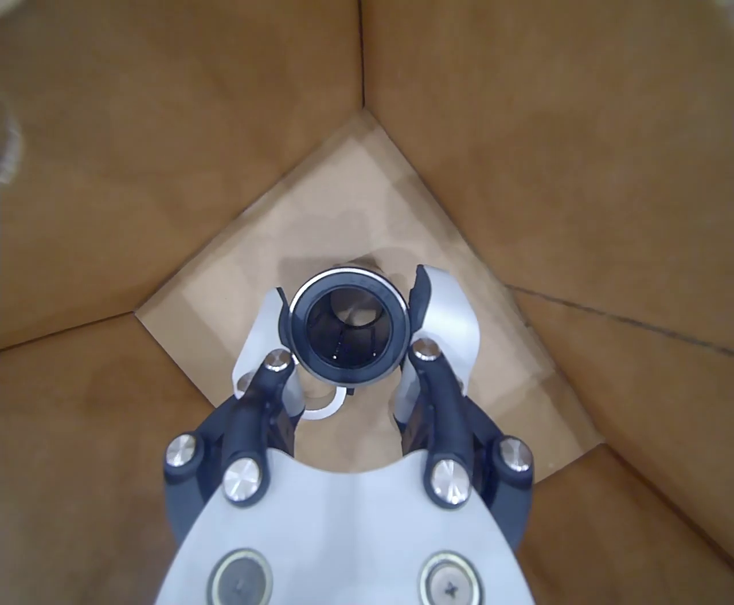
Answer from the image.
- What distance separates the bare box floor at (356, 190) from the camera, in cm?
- ~17.0 cm
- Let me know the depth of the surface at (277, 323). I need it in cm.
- ~10.2 cm
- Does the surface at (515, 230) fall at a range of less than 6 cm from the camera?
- no
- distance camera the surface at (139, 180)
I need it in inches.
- ~3.7 in
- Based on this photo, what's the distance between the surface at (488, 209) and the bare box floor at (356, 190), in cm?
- ~8.3 cm
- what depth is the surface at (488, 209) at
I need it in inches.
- ~4.7 in
